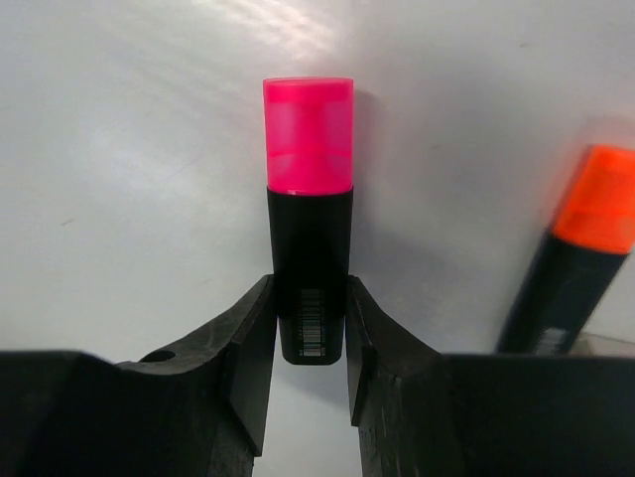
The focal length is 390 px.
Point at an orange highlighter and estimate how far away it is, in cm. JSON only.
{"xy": [587, 245], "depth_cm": 13.0}
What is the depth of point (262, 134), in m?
0.14
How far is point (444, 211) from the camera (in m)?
0.14
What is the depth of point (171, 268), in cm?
15.9
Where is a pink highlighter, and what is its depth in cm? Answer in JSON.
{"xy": [308, 109], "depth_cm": 11.1}
